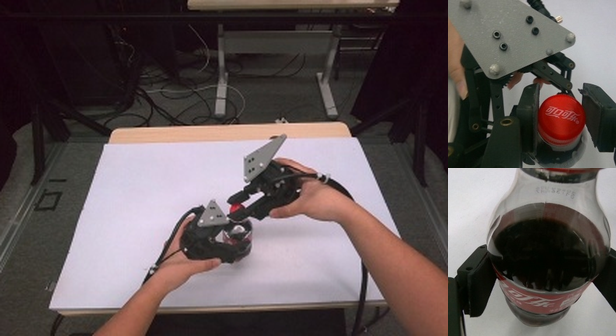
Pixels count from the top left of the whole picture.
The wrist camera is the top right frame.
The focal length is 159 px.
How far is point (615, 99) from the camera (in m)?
0.302
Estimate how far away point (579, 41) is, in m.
0.375
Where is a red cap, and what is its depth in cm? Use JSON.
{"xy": [561, 120], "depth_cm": 10.3}
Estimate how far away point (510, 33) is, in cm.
9.0
